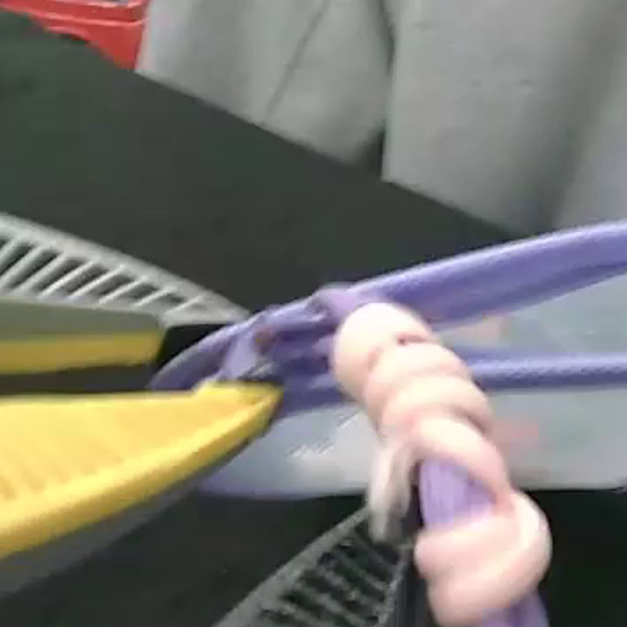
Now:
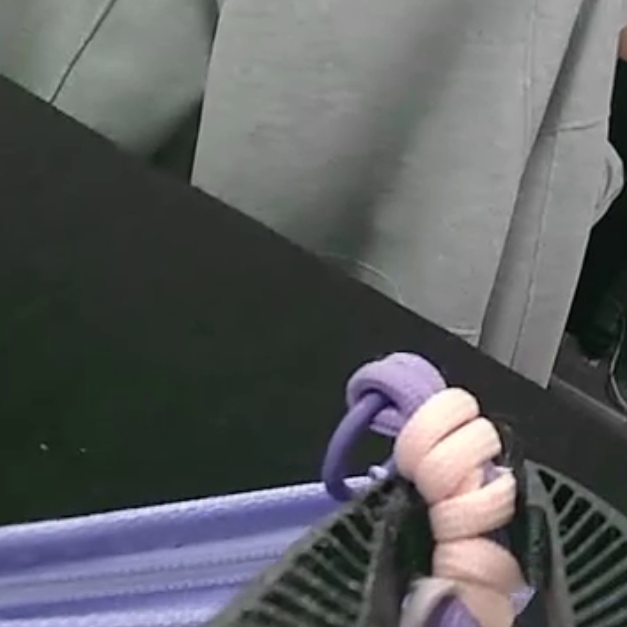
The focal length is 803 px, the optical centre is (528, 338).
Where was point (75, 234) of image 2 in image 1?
[291, 219]
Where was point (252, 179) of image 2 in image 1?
[438, 190]
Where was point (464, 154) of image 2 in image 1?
out of view
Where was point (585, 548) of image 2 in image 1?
on the gripper
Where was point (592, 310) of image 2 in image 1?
out of view
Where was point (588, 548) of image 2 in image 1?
on the gripper
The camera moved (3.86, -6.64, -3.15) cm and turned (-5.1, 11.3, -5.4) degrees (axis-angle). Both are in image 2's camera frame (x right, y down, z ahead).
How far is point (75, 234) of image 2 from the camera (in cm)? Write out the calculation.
Match in image 1: (291, 219)
Lens distortion: small
Without the rotation = (291, 219) rotated by (5.1, -11.3, 5.4) degrees = (117, 99)
Disparity in y = 99 − 234 = -135 px
Pixels from centre = 99 − 338 = -239 px
Depth = (focal length × move down − pixels from centre × move ahead) / disparity = (803 × (-6.64) − (-239) × (-3.15)) / (-135) = (-5331.92 − 752.85) / (-135) = -6084.77 / (-135) = 45.1 cm
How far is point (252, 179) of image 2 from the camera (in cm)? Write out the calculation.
Match in image 1: (438, 190)
Lens distortion: small
Without the rotation = (438, 190) rotated by (5.1, -11.3, 5.4) degrees = (287, 90)
Disparity in y = 90 − 179 = -89 px
Pixels from centre = 90 − 338 = -248 px
Depth = (focal length × move down − pixels from centre × move ahead) / disparity = (803 × (-6.64) − (-248) × (-3.15)) / (-89) = (-5331.92 − 781.2) / (-89) = -6113.12 / (-89) = 68.7 cm
